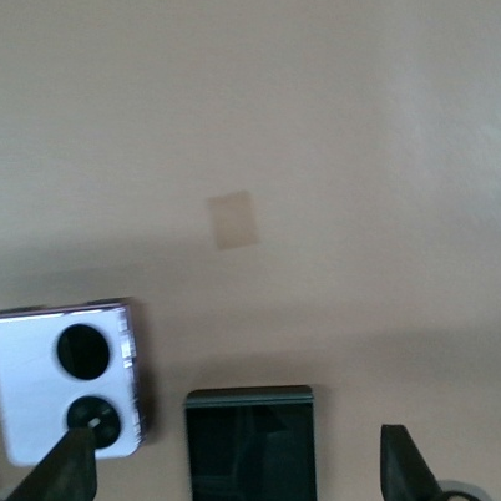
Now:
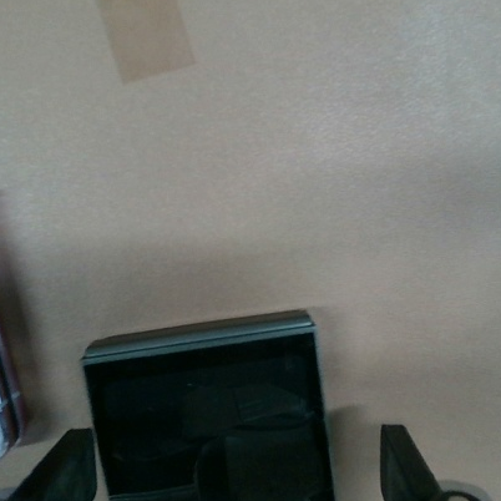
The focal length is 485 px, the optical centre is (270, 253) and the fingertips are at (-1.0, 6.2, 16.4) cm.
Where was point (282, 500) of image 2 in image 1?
[287, 494]
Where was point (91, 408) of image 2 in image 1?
[187, 430]
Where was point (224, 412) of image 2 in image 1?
[258, 440]
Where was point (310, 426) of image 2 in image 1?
[306, 453]
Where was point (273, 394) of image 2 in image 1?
[287, 433]
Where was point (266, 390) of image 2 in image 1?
[282, 431]
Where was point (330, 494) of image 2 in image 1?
[314, 492]
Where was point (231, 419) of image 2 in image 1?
[262, 445]
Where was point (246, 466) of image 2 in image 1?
[268, 473]
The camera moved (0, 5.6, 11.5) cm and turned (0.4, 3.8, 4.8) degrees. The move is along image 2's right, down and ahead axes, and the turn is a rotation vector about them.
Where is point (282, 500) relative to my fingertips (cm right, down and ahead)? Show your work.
In image 1: (287, 494)
Lens distortion: small
Without the rotation = (287, 494) rotated by (-0.4, -3.8, -4.8) degrees = (275, 497)
Disparity in x = 275 − 282 = -7 px, too small to triangulate
Depth ≈ 15.4 cm
Right of the camera = (x − centre x) × depth / focal length = (282 − 270) × 15.4 / 485 = 0.4 cm
Down from the camera = (y − centre y) × depth / focal length = (500 − 253) × 15.4 / 485 = 7.8 cm
From the fingertips = (right, down, depth) − fingertips = (0.4, 7.8, 15.4) − (-1.0, 6.2, 16.4) = (1.4, 1.6, -1.0) cm
Would the fingertips close on that exact spot? maybe
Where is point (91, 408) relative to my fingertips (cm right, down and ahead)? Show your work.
In image 1: (187, 430)
Lens distortion: small
Without the rotation = (187, 430) rotated by (-0.4, -3.8, -4.8) degrees = (169, 444)
Disparity in x = 169 − 91 = 78 px
Pixels from centre = 169 − 270 = -101 px
Depth = (focal length × move right − pixels from centre × move ahead) / disparity = (485 × 0 − (-101) × 11.5) / 78 = (0 − (-1161.5)) / 78 = 1161.5 / 78 = 14.9 cm
Right of the camera = (x − centre x) × depth / focal length = (91 − 270) × 14.9 / 485 = -5.5 cm
Down from the camera = (y − centre y) × depth / focal length = (408 − 253) × 14.9 / 485 = 4.8 cm
From the fingertips = (right, down, depth) − fingertips = (-5.5, 4.8, 14.9) − (-1.0, 6.2, 16.4) = (-4.5, -1.4, -1.5) cm
Would the fingertips close on that exact spot? maybe
